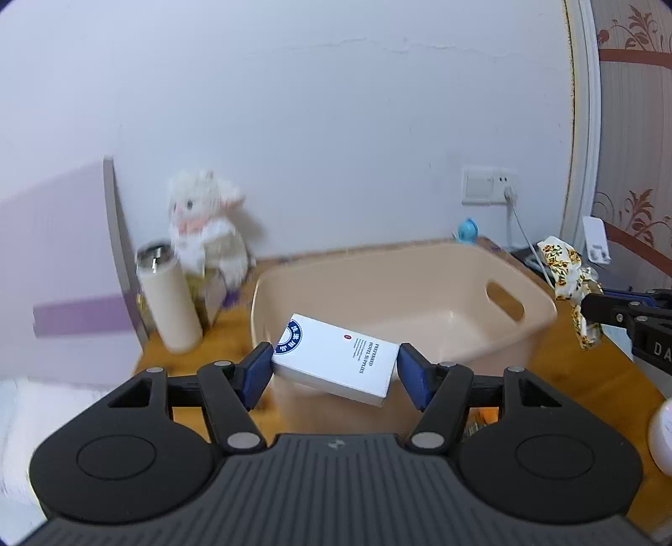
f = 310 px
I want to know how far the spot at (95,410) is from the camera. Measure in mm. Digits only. 56
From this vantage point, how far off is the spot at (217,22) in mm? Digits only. 432
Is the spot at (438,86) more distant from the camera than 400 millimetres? Yes
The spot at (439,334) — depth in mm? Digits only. 417
